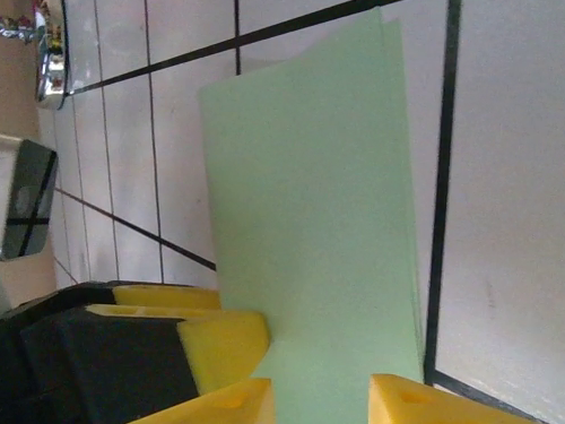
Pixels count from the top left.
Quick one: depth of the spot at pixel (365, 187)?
132 mm or so.
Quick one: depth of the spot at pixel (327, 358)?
155 mm or so.
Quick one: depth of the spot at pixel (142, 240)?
305 mm or so.
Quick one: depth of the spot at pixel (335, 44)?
137 mm or so.
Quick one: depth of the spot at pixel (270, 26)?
163 mm or so.
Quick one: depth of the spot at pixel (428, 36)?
109 mm or so.
